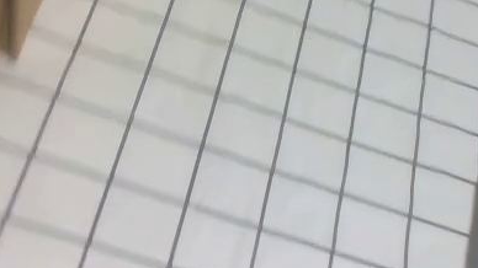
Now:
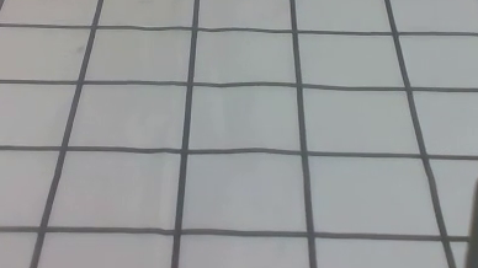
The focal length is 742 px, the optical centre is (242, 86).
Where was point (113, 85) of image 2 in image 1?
out of view
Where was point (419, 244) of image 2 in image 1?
out of view
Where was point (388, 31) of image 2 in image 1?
out of view
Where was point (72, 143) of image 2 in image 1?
out of view
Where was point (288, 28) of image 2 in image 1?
out of view
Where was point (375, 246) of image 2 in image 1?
out of view
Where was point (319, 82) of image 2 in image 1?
out of view
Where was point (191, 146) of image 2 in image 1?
out of view
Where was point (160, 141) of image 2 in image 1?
out of view
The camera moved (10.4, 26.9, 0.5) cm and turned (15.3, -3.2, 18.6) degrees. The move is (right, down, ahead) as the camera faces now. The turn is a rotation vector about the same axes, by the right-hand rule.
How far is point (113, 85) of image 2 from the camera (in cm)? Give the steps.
In image 1: out of view, so can't triangulate
Depth ≈ 32.1 cm
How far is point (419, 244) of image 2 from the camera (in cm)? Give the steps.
In image 1: out of view, so can't triangulate
Depth ≈ 26.2 cm
